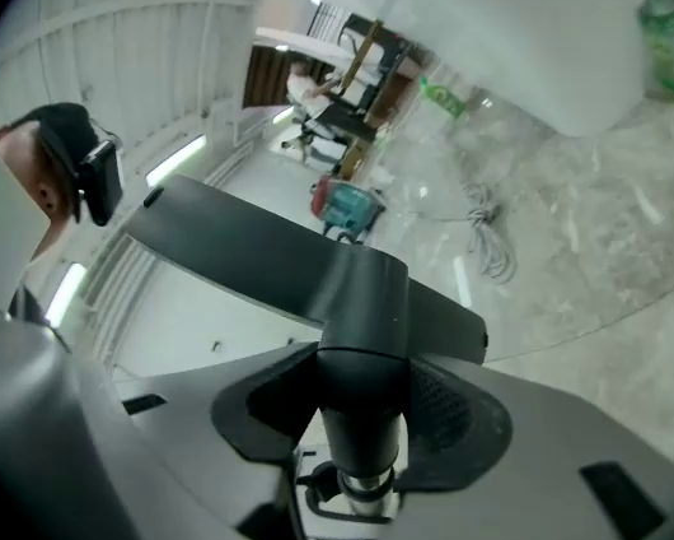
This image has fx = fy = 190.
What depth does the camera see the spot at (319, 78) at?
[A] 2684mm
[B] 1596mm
A
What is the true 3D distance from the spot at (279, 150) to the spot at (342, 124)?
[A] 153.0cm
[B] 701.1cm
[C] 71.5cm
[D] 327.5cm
D
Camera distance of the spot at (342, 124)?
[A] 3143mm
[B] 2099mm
B
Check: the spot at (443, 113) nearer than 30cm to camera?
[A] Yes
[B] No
B
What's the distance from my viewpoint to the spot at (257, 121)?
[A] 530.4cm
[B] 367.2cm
B
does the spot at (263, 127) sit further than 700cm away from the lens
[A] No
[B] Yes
A
